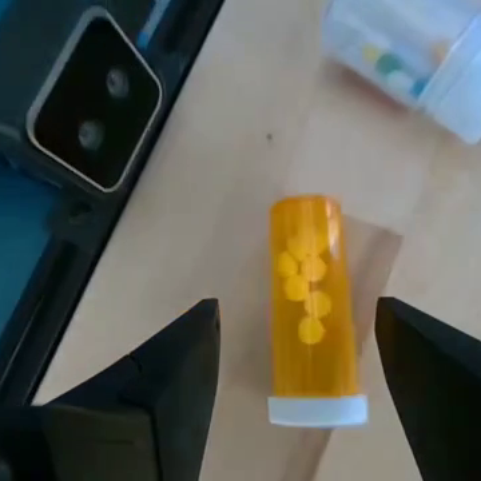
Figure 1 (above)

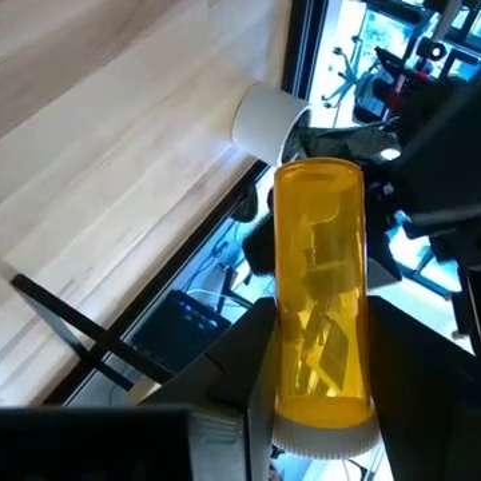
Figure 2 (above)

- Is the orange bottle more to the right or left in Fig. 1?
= right
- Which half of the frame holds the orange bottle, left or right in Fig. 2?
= right
